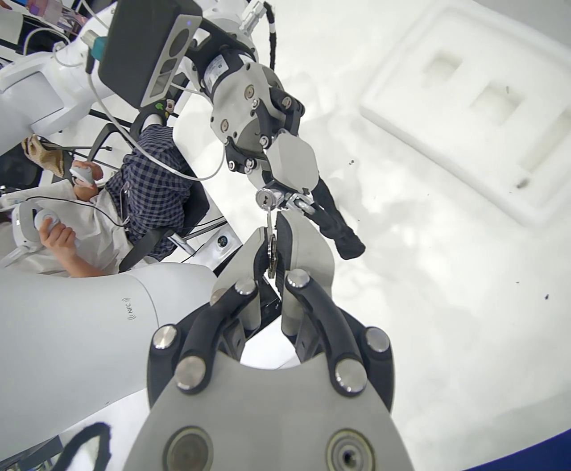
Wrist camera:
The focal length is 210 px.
- Is point [130, 220] more in the foreground than point [440, 91]? Yes or no?
- No
- nearer the camera? point [140, 223] or point [219, 48]
- Point [219, 48]
- Compute the norm of the vector from point [130, 220] to point [140, 223].
- 5.6 cm
- What's the camera depth reading for point [287, 315]?
- 9.1 cm
- I need to know: is point [303, 36] over 19 cm from the camera? Yes or no?
- Yes
- What's the z-distance of point [308, 202] from the camera?
- 17.5 cm
